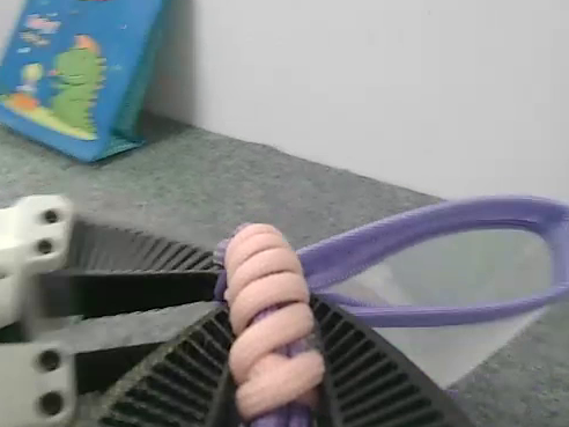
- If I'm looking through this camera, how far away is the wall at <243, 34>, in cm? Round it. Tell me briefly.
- The camera is separated from the wall at <243, 34> by 59 cm.
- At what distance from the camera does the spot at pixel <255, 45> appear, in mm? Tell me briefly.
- The spot at pixel <255, 45> has a depth from the camera of 594 mm.
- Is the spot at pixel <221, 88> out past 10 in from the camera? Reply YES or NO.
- YES
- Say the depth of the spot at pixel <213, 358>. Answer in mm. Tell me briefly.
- In camera coordinates, the spot at pixel <213, 358> has a depth of 103 mm.
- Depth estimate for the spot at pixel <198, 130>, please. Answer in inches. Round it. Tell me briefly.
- The spot at pixel <198, 130> is at a depth of 27 in.
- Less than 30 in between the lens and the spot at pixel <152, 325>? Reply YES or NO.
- YES
